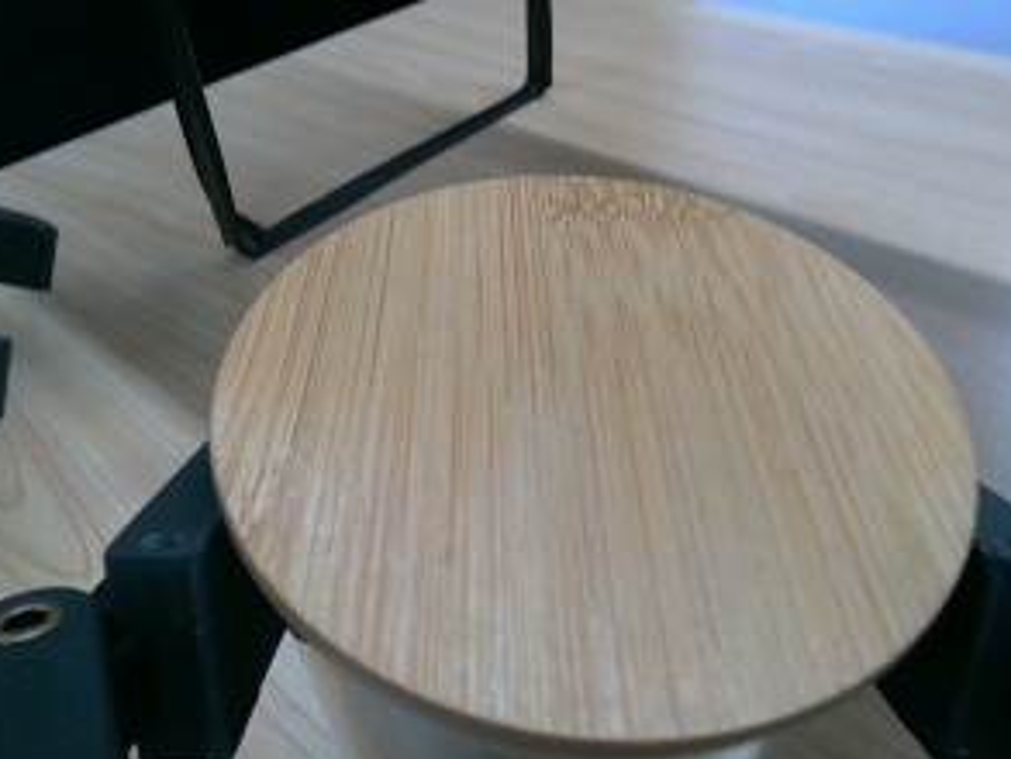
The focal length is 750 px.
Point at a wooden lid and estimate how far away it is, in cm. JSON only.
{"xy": [595, 457], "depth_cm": 5.4}
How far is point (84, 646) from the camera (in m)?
0.061
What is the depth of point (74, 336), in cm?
27.0
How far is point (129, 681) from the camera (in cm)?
6.7
